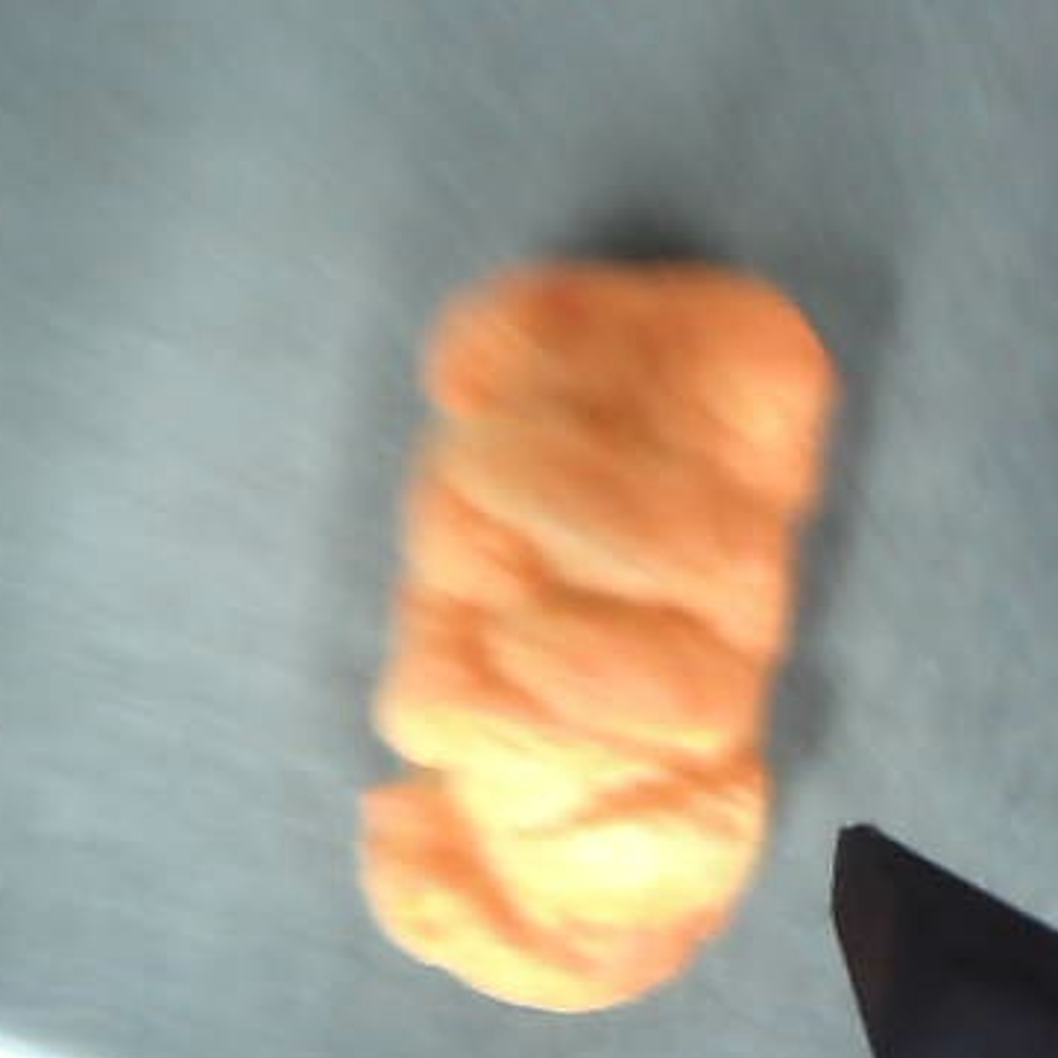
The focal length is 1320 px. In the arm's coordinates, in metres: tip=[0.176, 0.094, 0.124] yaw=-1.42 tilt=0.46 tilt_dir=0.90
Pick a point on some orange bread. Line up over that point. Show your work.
Orange bread: at (599, 634)
Where the gripper would land: (509, 746)
Offset right in the image ≈ 0.013 m
Offset up in the image ≈ 0.016 m
Image right, in the arm's axes = (cos(yaw), sin(yaw)) = (cos(-1.42), sin(-1.42)) = (0.150, -0.989)
Image up, in the arm's axes = (-sin(yaw), cos(yaw)) = (0.989, 0.150)
Move = offset right * image right + offset up * image up = 0.013 * (0.150, -0.989) + 0.016 * (0.989, 0.150) = (0.018, -0.010) m
Goal = tip + move = (0.176, 0.094) + (0.018, -0.010) = (0.194, 0.084) m
Distance to move = sqrt(0.018^2 + (-0.010)^2) = 0.021 m
Lined up to begin with (within 0.02 m)? 0.021 >= 0.02, so no
